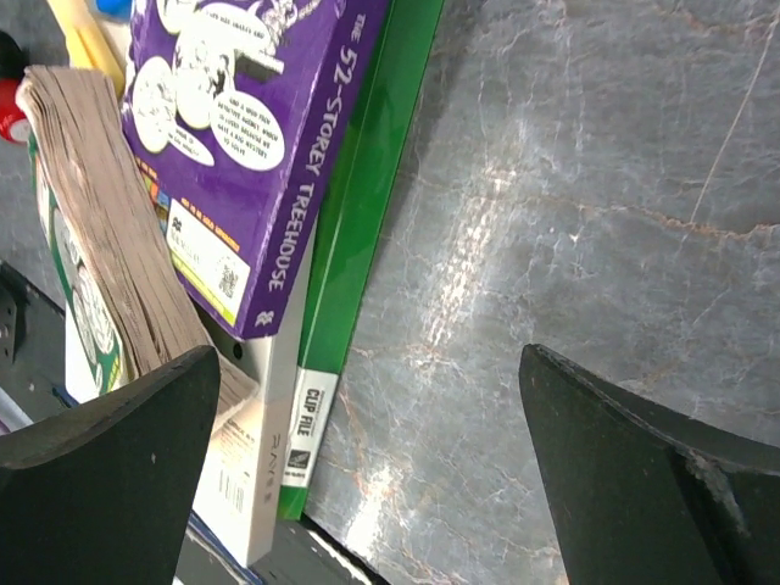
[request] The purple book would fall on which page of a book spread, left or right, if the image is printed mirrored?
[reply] right
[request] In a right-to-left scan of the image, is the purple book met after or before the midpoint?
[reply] after
